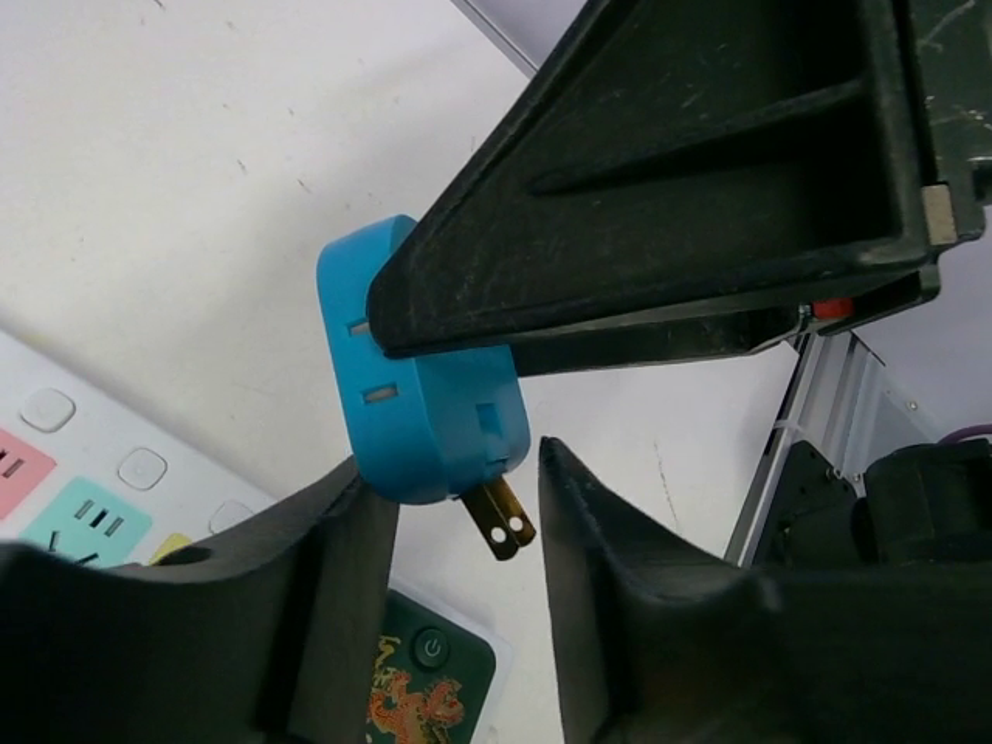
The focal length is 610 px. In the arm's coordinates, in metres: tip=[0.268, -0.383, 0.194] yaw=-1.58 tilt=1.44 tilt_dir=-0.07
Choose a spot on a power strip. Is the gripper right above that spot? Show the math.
Power strip: at (101, 489)
Going straight down, the gripper lands at: (469, 448)
Gap right in the picture ≈ -0.091 m
Gap up in the picture ≈ 0.019 m, ignoring height (the point only appears below the landing spot because of the viewpoint)
Picture right, in the arm's axes = (cos(yaw), sin(yaw)) = (cos(-1.58), sin(-1.58)) = (-0.009, -1.000)
Picture up, in the arm's axes = (-sin(yaw), cos(yaw)) = (1.000, -0.009)
Move = gap right × picture right + gap up × picture up = -0.091 × (-0.009, -1.000) + 0.019 × (1.000, -0.009) = (0.020, 0.091) m
Goal = tip + move = (0.268, -0.383) + (0.020, 0.091) = (0.288, -0.292) m
Length of the move = √(0.020² + 0.091²) = 0.093 m
Lined up (within 0.02 m)? 0.093 ≥ 0.02, so no
